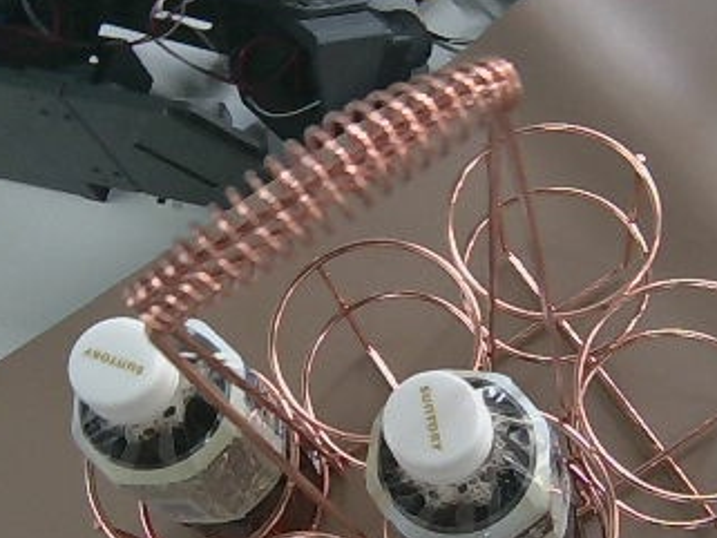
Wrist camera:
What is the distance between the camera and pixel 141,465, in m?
0.353 m.

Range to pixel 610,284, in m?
0.525 m.

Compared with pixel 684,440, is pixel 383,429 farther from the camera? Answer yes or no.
No.

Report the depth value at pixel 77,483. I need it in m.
0.531 m.

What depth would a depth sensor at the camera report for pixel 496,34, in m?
0.593 m.

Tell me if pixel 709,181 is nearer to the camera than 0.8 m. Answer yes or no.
Yes.

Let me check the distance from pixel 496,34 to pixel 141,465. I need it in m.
0.346 m.

